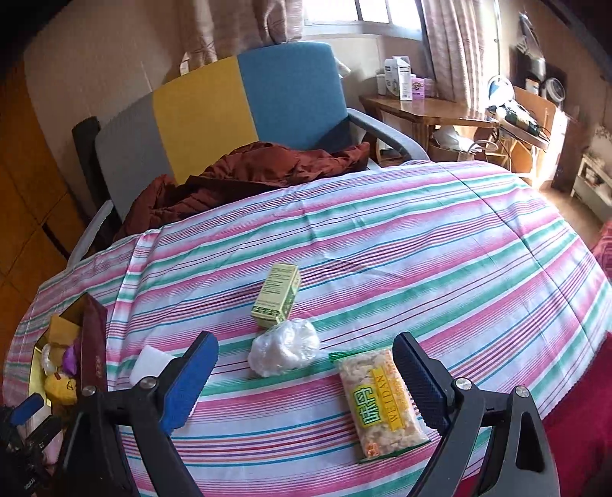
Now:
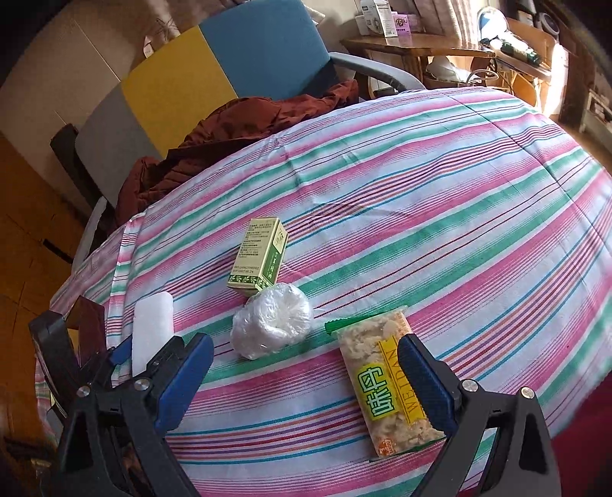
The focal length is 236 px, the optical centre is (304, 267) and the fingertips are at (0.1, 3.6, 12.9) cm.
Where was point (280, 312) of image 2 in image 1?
[295, 341]
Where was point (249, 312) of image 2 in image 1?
[270, 337]
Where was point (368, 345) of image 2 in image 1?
[362, 371]
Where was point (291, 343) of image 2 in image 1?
[299, 366]
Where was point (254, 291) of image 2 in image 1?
[273, 322]
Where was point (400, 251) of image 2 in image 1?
[391, 305]
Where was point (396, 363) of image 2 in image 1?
[383, 385]
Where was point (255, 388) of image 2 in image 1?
[262, 401]
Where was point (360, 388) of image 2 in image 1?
[355, 402]
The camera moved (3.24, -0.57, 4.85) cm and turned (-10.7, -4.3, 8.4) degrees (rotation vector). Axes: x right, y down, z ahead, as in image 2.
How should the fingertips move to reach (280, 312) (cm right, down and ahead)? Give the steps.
Match in image 1: (295, 341)
Lens distortion: small
Corrected for the turn = (295, 341) rotated by (10.7, 4.3, -8.4) degrees = (320, 294)
Shift in x = 320 − 280 = 40 px
Pixels from centre = 320 − 304 = 16 px
Depth = (focal length × move right − pixels from centre × move ahead) ÷ shift = (236 × 3.24 − 16 × 4.85) ÷ 40 = (764.64 − 77.6) ÷ 40 = 687.04 ÷ 40 = 17.2 cm
Right of the camera = (x − centre x) × depth ÷ focal length = (280 − 304) × 17.2 ÷ 236 = -1.7 cm
Down from the camera = (y − centre y) × depth ÷ focal length = (312 − 267) × 17.2 ÷ 236 = 3.3 cm
Offset = (right, down, depth) − fingertips = (-1.7, 3.3, 17.2) − (0.1, 3.6, 12.9) = (-1.8, -0.3, 4.3) cm
Would the fingertips close on that exact spot? no
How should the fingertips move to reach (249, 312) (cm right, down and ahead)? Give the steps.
Match in image 1: (270, 337)
Lens distortion: small
Corrected for the turn = (270, 337) rotated by (10.7, 4.3, -8.4) degrees = (296, 294)
Shift in x = 296 − 249 = 47 px
Pixels from centre = 296 − 304 = -8 px
Depth = (focal length × move right − pixels from centre × move ahead) ÷ shift = (236 × 3.24 − (-8) × 4.85) ÷ 47 = (764.64 − (-38.8)) ÷ 47 = 803.44 ÷ 47 = 17.1 cm
Right of the camera = (x − centre x) × depth ÷ focal length = (249 − 304) × 17.1 ÷ 236 = -4.0 cm
Down from the camera = (y − centre y) × depth ÷ focal length = (312 − 267) × 17.1 ÷ 236 = 3.3 cm
Offset = (right, down, depth) − fingertips = (-4.0, 3.3, 17.1) − (0.1, 3.6, 12.9) = (-4.1, -0.3, 4.2) cm
Would the fingertips close on that exact spot? no
